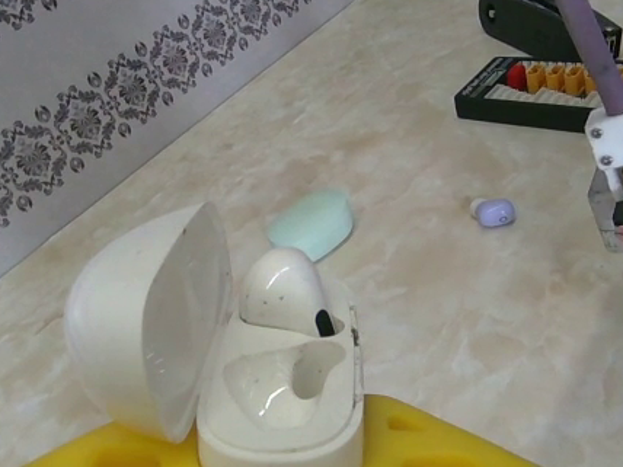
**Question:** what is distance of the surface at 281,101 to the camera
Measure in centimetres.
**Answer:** 58.9 centimetres.

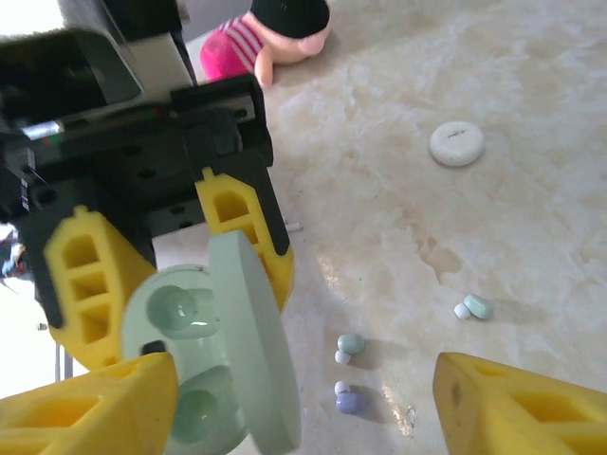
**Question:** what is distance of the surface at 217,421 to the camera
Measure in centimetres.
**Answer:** 10.9 centimetres.

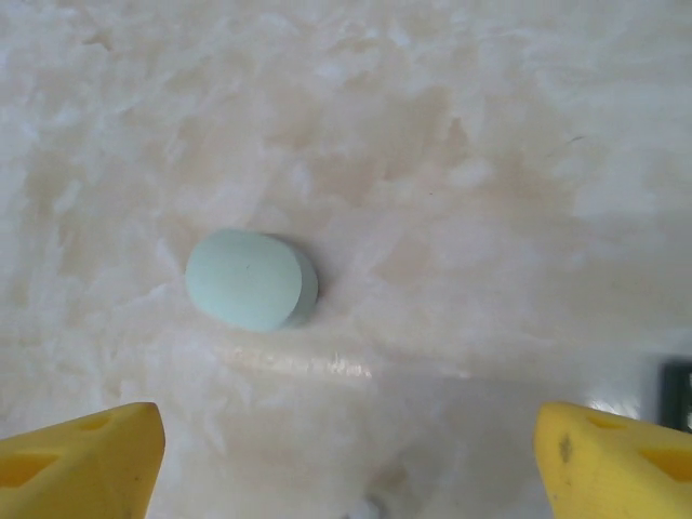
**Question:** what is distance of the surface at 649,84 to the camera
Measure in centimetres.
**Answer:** 16.4 centimetres.

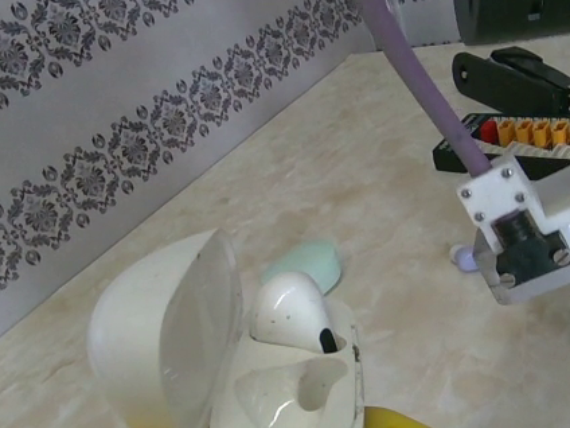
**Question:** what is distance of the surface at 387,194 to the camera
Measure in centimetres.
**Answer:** 45.0 centimetres.

